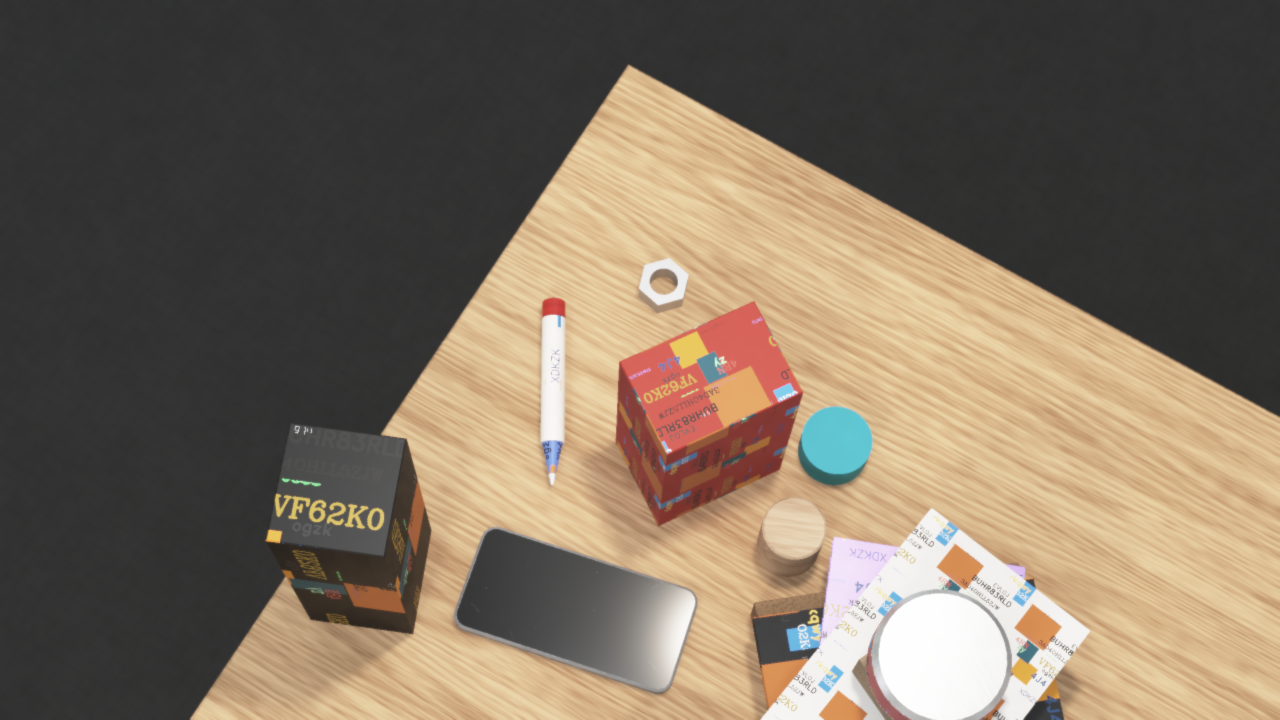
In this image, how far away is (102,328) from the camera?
7.545ft

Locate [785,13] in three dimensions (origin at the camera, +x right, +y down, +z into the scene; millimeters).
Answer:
(172, -410, 2454)

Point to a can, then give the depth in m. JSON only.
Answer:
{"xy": [939, 658], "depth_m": 1.249}

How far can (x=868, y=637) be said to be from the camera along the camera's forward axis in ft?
4.36

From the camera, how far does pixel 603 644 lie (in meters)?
1.40

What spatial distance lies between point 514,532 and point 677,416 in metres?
0.20

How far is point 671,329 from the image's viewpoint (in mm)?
1485

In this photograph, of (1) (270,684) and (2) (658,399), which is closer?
(2) (658,399)

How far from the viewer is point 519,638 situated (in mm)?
1398

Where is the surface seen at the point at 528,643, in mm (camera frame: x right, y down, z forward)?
(-75, 191, 1397)

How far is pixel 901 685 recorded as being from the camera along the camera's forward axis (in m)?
1.24

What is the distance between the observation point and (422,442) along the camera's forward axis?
1.45m

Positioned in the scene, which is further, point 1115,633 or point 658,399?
point 1115,633

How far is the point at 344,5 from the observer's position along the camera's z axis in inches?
96.19

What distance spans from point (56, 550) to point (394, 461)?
1106 millimetres

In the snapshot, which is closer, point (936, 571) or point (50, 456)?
point (936, 571)

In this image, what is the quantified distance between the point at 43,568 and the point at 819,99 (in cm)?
101.6

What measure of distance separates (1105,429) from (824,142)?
3.232 feet
